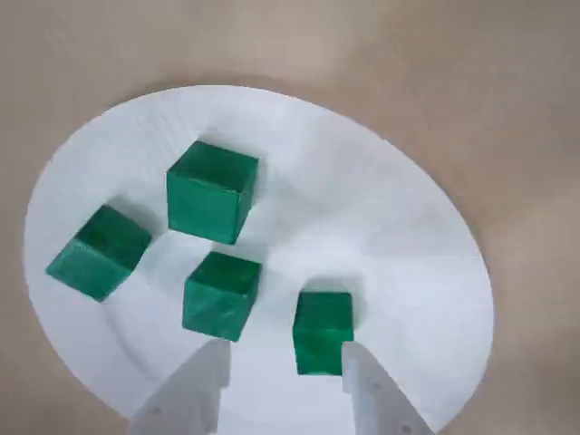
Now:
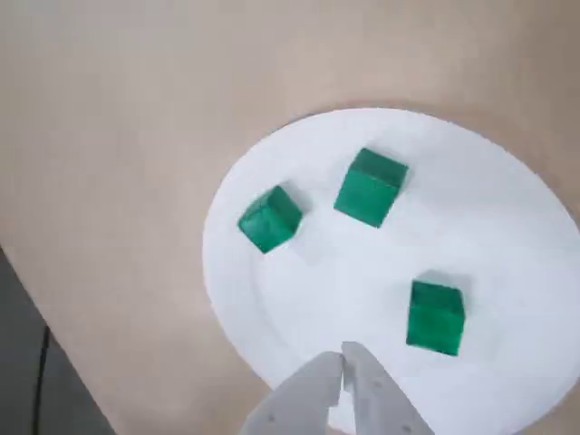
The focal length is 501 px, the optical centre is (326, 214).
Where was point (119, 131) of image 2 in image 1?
out of view
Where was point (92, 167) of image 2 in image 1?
out of view
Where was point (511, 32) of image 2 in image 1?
out of view
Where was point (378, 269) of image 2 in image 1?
hidden
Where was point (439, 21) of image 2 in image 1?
out of view
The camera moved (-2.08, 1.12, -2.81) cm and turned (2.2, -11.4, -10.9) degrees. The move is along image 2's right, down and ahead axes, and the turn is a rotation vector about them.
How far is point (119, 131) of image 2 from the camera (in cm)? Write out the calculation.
Match in image 1: out of view, so can't triangulate
Depth ≈ 21.1 cm
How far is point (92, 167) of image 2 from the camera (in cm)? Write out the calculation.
Match in image 1: out of view, so can't triangulate
Depth ≈ 22.7 cm
